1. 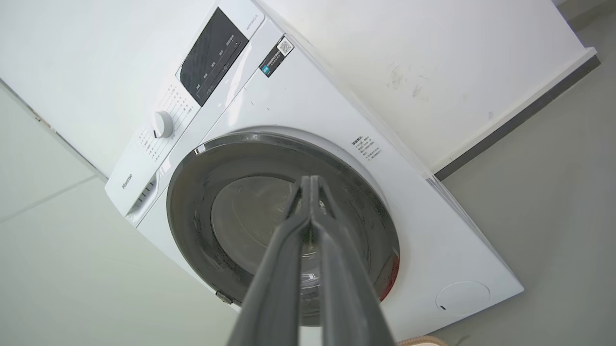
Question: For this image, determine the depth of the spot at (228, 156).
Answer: Somewhere near 0.409 m.

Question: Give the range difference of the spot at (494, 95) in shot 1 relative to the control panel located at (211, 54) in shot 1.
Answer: Something like 0.444 m.

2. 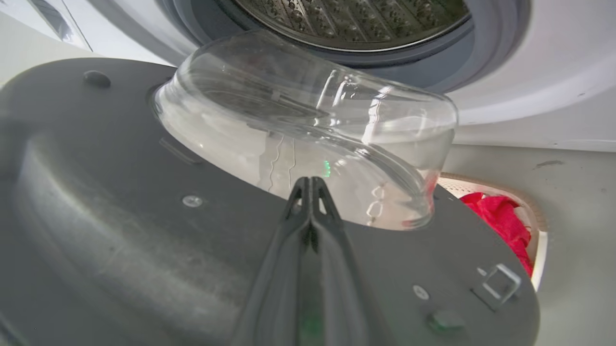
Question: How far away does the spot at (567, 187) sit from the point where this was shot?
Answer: The spot at (567, 187) sits about 0.420 m away.

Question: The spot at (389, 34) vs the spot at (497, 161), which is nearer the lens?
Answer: It looks like the spot at (389, 34) is nearer.

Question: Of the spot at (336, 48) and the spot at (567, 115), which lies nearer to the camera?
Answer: The spot at (567, 115), it seems.

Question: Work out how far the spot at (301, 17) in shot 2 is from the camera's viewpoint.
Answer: Approximately 0.426 m.

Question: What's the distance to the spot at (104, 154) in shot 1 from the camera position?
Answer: Somewhere near 1.276 m.

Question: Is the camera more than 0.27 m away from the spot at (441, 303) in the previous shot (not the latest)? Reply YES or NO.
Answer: YES

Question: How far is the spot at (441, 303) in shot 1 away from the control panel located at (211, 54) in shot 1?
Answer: Straight line: 0.708 m.

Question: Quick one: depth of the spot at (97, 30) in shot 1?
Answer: I'd estimate 1.026 m.

